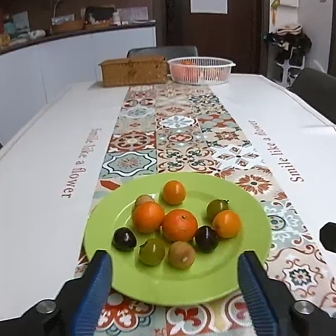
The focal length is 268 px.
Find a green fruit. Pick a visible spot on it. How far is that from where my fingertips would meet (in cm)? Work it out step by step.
Where the fingertips would meet: pixel (174, 257), depth ≈ 13.1 cm
Green fruit: pixel (151, 251), depth ≈ 26.9 cm
Forward = object depth - fingertip depth = 26.9 - 13.1 = 13.8 cm
Right of the fingertips ≈ -2.3 cm
Down from the fingertips ≈ 3.1 cm
Total distance = √(forward² + right² + down²) = √(13.8² + (-2.3)² + 3.1²) = 14.3 cm
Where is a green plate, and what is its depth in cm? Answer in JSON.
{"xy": [233, 196], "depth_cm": 35.4}
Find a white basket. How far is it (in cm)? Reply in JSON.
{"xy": [201, 69], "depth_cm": 92.5}
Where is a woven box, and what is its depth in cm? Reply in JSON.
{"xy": [134, 71], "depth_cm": 94.0}
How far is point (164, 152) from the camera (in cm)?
49.9
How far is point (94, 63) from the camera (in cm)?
174.3
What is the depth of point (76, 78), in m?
1.785
